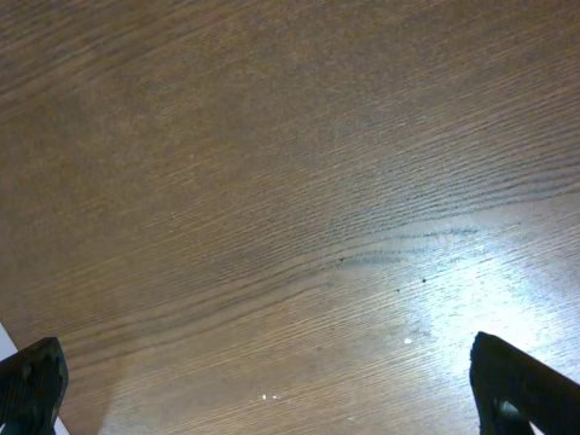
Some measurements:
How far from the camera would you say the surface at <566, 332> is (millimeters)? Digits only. 284
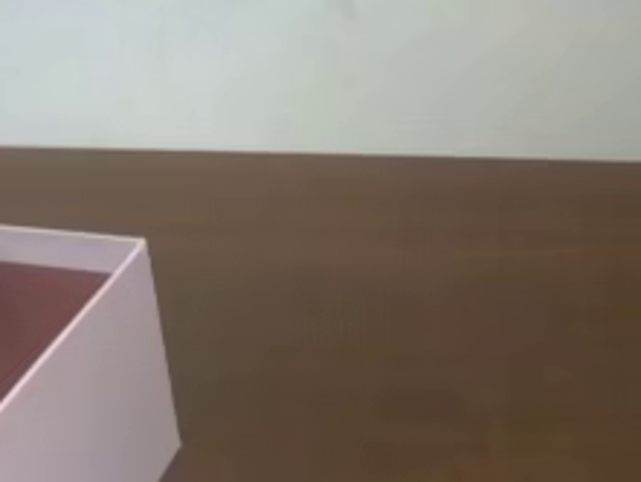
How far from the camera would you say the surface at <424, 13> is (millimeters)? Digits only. 582
